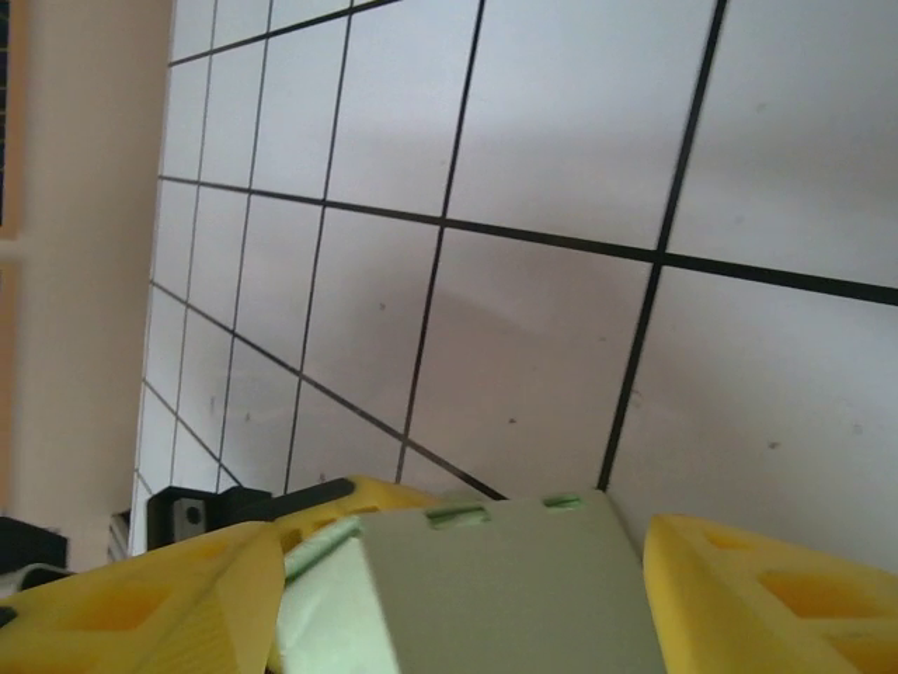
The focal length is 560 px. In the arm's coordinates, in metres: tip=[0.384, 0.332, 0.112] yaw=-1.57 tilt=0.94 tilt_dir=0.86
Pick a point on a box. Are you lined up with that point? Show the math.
Box: at (491, 590)
Going straight down, the gripper lands at: (701, 479)
Offset right in the image ≈ -0.017 m
Offset up in the image ≈ -0.017 m
Image right, in the arm's axes = (cos(yaw), sin(yaw)) = (cos(-1.57), sin(-1.57)) = (0.001, -1.000)
Image up, in the arm's axes = (-sin(yaw), cos(yaw)) = (1.000, 0.001)
Move = offset right × image right + offset up × image up = -0.017 × (0.001, -1.000) + (-0.017) × (1.000, 0.001) = (-0.017, 0.017) m
New position = tip + move = (0.384, 0.332) + (-0.017, 0.017) = (0.367, 0.349) m
Distance to move = √((-0.017)² + 0.017²) = 0.024 m
Lined up (within 0.02 m)? 0.024 ≥ 0.02, so no
